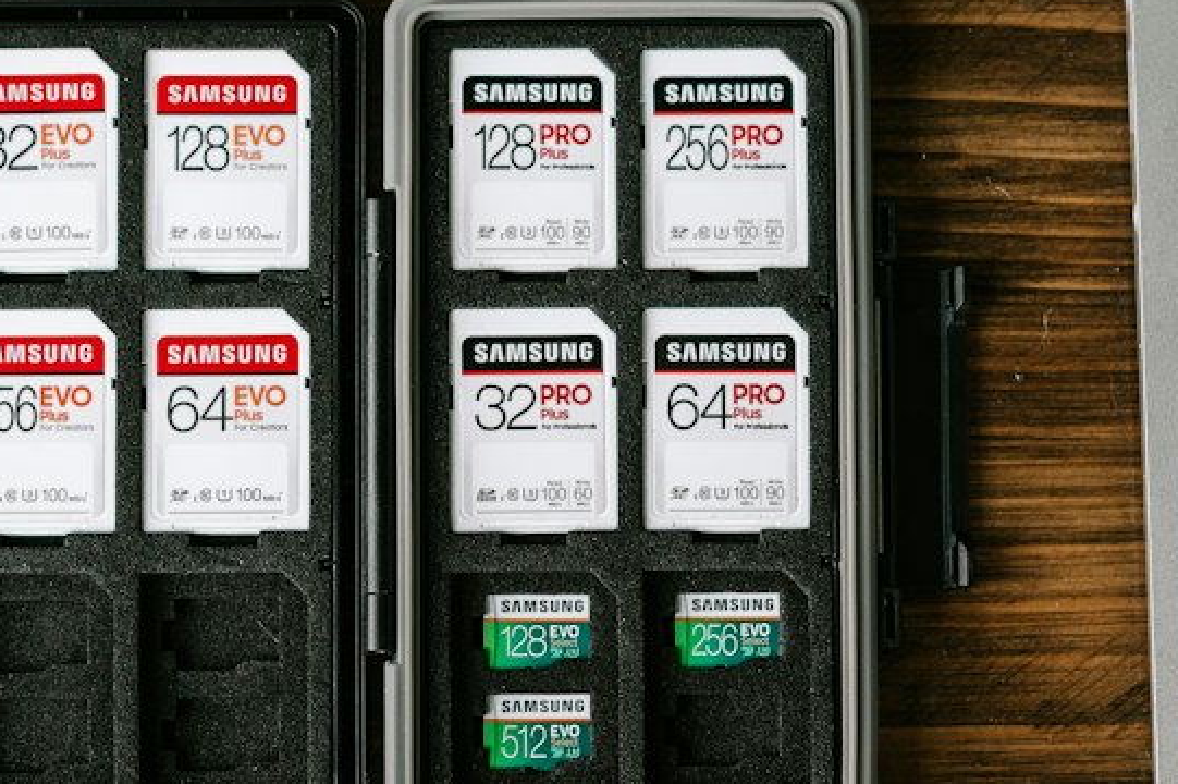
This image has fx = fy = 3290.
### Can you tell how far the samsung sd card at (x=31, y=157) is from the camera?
48.3 centimetres.

